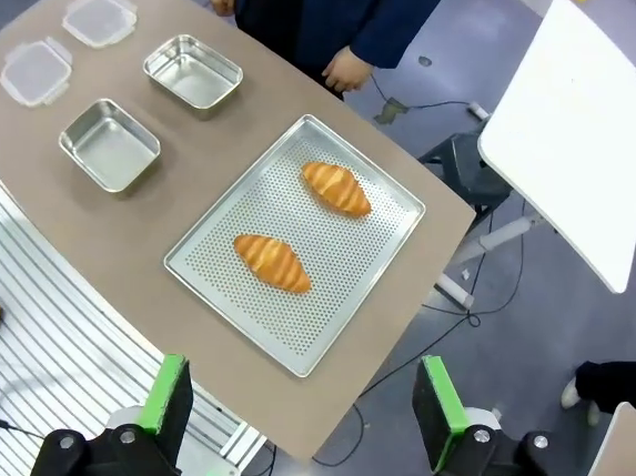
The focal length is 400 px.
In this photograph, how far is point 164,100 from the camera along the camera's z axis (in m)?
0.73

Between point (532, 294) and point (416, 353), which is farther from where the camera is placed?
point (532, 294)

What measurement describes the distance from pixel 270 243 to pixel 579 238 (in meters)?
0.78

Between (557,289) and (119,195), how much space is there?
208.1 centimetres

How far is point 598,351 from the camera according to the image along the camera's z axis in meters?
1.85

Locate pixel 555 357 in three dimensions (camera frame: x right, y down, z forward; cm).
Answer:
(123.8, 61.3, 177.1)

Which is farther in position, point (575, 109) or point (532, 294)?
point (532, 294)

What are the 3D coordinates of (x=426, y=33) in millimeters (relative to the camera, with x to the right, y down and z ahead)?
(679, -1264, 2212)

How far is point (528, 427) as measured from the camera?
163.5 cm

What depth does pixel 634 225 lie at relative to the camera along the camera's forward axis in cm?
95.1

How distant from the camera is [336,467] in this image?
144.0 centimetres

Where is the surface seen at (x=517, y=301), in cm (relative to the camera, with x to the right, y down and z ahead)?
(99.1, 30.8, 180.8)

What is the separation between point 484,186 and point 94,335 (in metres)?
1.34

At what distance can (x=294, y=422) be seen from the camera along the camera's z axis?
2.029ft

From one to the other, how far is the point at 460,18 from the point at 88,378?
111.64 inches

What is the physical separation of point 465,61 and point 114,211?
227.0 centimetres

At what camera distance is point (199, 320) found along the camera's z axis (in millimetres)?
634

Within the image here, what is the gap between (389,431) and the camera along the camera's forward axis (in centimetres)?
152.5

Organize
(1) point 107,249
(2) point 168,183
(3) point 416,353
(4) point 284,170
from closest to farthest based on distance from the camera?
1. (1) point 107,249
2. (2) point 168,183
3. (4) point 284,170
4. (3) point 416,353

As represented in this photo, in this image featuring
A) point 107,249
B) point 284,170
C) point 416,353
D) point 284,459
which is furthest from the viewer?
point 416,353

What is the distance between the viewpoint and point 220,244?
0.68 meters

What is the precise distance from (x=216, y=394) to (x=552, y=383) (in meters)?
1.84

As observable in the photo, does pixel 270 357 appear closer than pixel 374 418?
Yes
